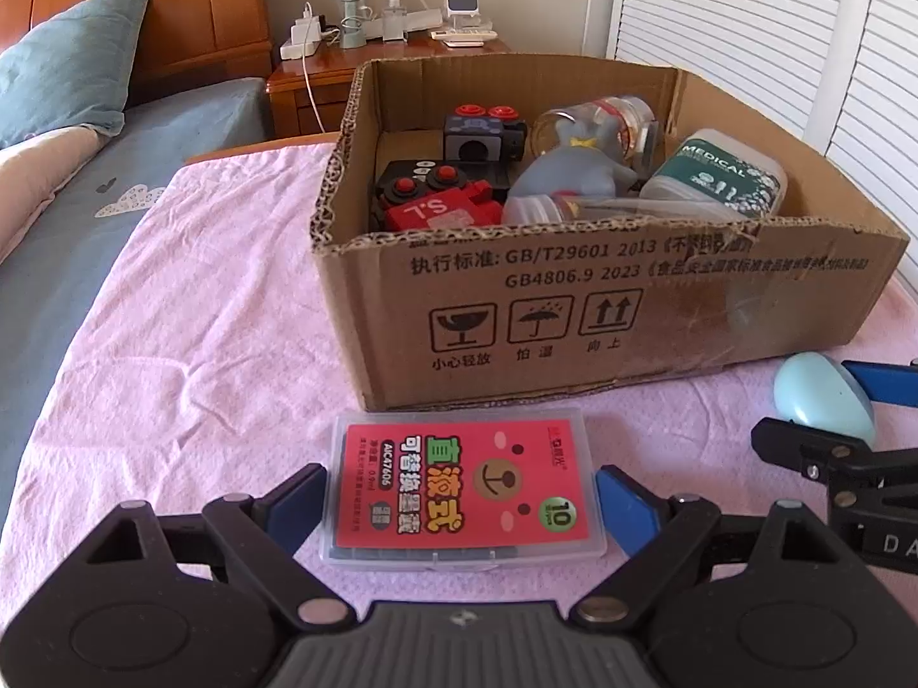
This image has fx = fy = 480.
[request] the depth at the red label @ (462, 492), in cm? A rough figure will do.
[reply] 14 cm
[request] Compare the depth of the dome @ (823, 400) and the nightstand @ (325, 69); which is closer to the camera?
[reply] the dome
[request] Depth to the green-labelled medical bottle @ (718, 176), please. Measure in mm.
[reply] 191 mm
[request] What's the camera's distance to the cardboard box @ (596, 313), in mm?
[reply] 147 mm
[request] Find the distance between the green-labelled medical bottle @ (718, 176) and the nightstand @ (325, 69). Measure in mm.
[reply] 755 mm
